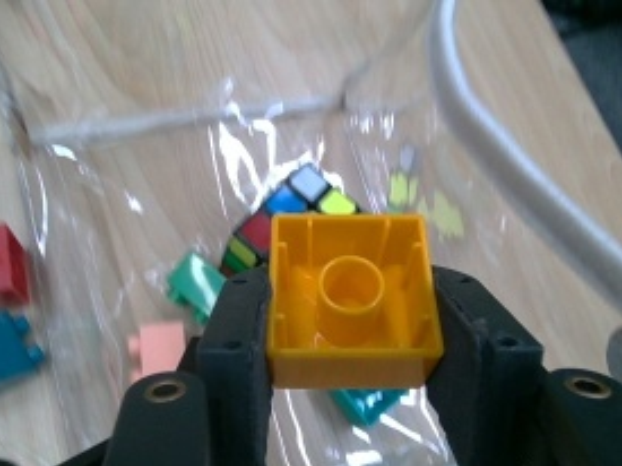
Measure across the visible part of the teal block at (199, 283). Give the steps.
Actual size ≈ 2.1 cm
Edge pixels: (183, 304), (211, 268)
Size in the image = √((211 - 183)² + (304 - 268)²) = 46 px
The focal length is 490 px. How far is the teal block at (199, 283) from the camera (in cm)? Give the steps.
Depth = focal length × actual size / size in the image = 490 × 2.1 / 46 = 22.4 cm
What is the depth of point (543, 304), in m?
0.325
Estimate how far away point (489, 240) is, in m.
0.329
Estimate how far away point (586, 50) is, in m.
1.471
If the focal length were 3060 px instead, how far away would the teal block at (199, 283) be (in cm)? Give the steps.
Depth = focal length × actual size / size in the image = 3060 × 2.1 / 46 = 139.7 cm
